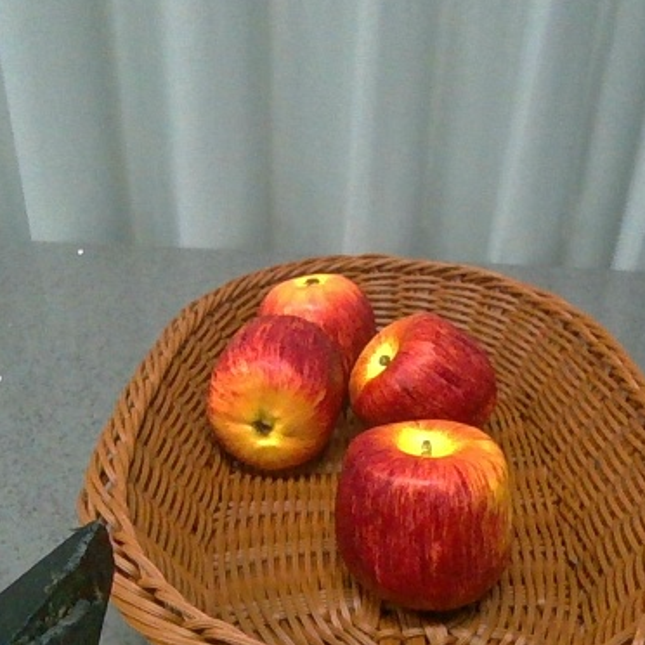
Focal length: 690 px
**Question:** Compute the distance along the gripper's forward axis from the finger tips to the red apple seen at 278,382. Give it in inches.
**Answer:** approx. 7.6 in

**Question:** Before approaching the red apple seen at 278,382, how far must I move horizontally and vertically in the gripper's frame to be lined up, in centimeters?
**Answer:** left 3.1 cm, then down 8.3 cm

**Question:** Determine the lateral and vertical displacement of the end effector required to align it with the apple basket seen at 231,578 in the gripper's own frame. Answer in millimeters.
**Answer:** left 47 mm, then down 135 mm

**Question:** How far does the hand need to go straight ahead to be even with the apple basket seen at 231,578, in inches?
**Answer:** approx. 4.9 in

